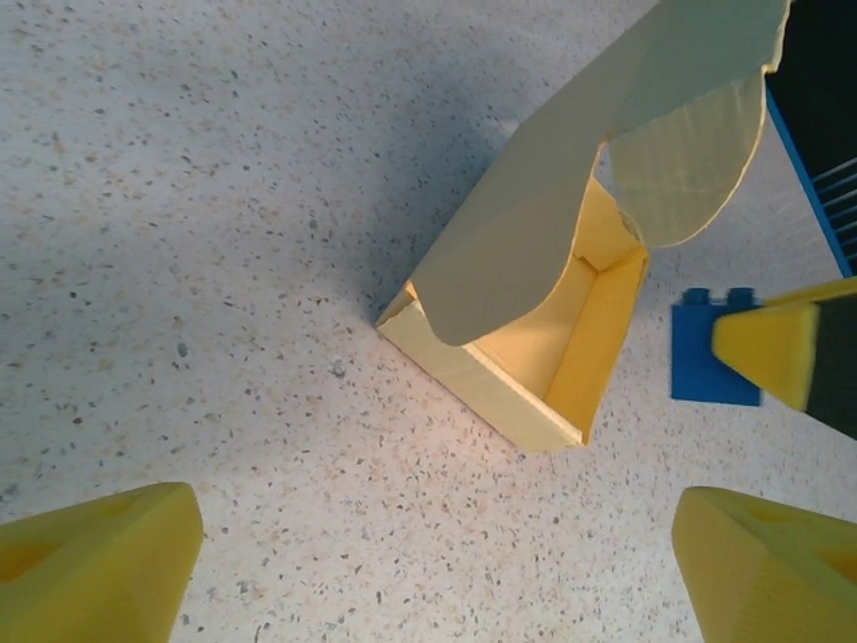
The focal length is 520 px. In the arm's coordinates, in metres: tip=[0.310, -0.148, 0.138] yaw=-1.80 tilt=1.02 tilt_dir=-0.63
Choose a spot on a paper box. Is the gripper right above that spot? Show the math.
Paper box: pixel (513, 311)
Where the gripper would land: (251, 533)
Gap right in the image ≈ 0.044 m
Gap up in the image ≈ 0.062 m
Image right, in the arm's axes = (cos(yaw), sin(yaw)) = (cos(-1.80), sin(-1.80)) = (-0.227, -0.974)
Image up, in the arm's axes = (-sin(yaw), cos(yaw)) = (0.974, -0.227)
Move = gap right * image right + gap up * image up = 0.044 * (-0.227, -0.974) + 0.062 * (0.974, -0.227) = (0.050, -0.057) m
New position = tip + move = (0.310, -0.148) + (0.050, -0.057) = (0.360, -0.205) m
Distance to move = sqrt(0.050^2 + (-0.057)^2) = 0.076 m
Lined up (within 0.02 m)? 0.076 >= 0.02, so no
